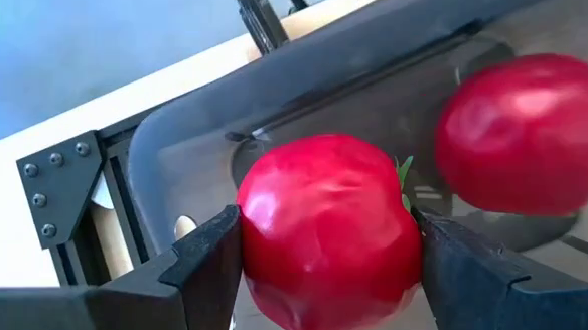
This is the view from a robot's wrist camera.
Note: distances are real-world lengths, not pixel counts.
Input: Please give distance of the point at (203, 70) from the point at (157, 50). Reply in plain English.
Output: They're about 1.044 metres apart.
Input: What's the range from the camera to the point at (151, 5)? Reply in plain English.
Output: Somewhere near 1.114 metres.
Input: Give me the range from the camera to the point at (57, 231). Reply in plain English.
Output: I'd estimate 0.193 metres.
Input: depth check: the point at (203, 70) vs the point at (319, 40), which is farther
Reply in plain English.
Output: The point at (203, 70) is the farther one.
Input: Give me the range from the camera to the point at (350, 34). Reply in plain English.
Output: Somewhere near 0.120 metres.
